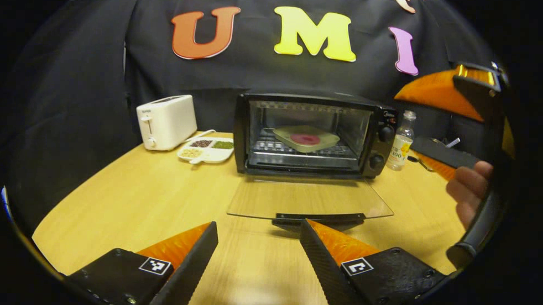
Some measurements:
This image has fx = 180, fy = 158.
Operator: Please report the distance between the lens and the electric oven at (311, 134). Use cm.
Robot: 48.6 cm
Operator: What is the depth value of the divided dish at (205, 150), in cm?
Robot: 47.3 cm
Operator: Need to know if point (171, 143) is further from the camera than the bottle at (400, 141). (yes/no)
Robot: Yes
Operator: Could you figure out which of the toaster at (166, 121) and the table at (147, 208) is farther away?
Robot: The toaster
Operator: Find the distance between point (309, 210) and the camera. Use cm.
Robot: 29.9 cm
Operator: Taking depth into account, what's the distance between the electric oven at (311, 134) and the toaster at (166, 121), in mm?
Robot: 415 mm
